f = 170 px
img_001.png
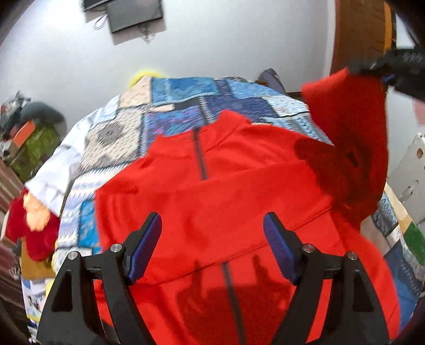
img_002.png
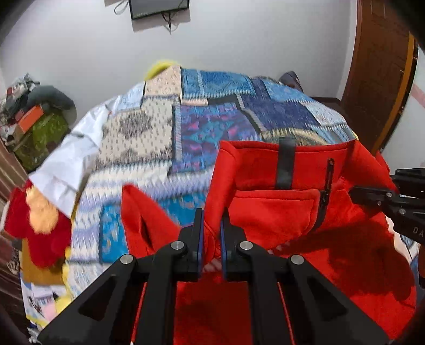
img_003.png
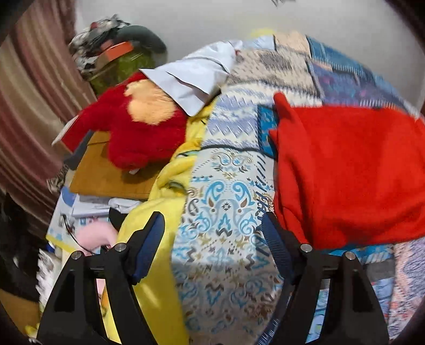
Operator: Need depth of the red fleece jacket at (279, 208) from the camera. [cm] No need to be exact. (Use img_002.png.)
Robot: 13 cm
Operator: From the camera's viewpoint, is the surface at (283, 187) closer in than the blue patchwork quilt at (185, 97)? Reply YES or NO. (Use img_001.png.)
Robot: YES
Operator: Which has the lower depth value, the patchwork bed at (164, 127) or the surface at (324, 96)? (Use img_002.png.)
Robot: The patchwork bed at (164, 127)
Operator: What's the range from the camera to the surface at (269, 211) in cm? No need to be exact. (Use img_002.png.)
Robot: 13 cm
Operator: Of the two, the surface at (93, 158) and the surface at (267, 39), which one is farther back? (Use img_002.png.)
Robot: The surface at (267, 39)
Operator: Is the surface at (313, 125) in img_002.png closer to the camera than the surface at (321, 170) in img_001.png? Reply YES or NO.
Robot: NO
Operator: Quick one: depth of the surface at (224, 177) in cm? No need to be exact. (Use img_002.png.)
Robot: 12 cm
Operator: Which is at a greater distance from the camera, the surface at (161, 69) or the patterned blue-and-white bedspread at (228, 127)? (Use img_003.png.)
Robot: The surface at (161, 69)
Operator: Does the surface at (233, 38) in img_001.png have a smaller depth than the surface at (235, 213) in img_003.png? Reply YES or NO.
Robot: NO
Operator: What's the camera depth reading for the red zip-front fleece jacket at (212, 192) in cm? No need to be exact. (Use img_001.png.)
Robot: 29 cm
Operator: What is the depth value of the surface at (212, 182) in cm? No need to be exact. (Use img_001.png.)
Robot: 30 cm
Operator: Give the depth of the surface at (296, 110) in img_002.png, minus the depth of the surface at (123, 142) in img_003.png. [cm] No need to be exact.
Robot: 17 cm
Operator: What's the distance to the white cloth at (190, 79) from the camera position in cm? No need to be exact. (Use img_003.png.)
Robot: 37 cm
